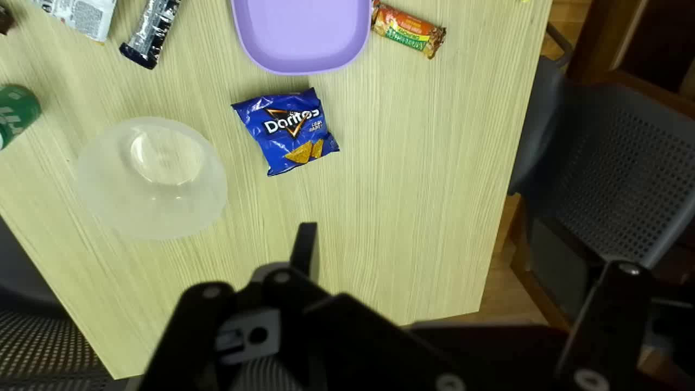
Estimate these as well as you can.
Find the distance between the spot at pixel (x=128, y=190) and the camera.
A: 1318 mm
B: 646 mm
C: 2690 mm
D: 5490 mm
B
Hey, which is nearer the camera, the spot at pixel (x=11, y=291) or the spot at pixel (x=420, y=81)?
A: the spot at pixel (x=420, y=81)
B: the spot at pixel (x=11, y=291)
A
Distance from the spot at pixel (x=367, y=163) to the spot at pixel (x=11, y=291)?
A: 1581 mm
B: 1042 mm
B
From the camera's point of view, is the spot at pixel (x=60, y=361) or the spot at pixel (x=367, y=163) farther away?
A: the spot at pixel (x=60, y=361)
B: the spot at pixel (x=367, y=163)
A
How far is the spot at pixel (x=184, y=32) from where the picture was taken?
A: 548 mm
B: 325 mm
A
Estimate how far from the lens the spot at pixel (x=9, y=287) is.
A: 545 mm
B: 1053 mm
B
